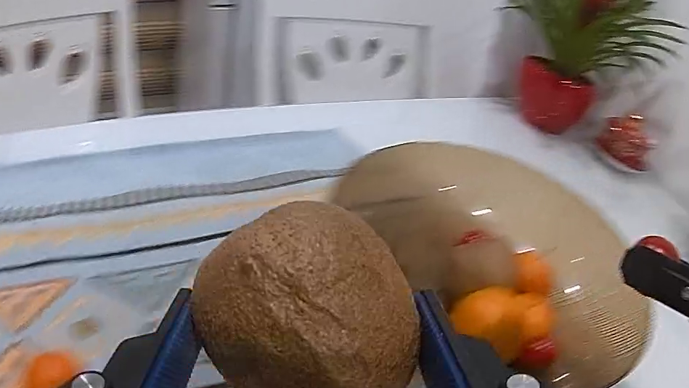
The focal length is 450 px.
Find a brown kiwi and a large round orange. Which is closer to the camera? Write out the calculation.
Brown kiwi: pixel (302, 301), depth ≈ 9.1 cm
Large round orange: pixel (51, 367), depth ≈ 20.9 cm
Depths: 9.1 < 20.9
Closer: brown kiwi
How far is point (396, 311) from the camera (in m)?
0.098
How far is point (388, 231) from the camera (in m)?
0.390
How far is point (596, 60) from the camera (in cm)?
64.2
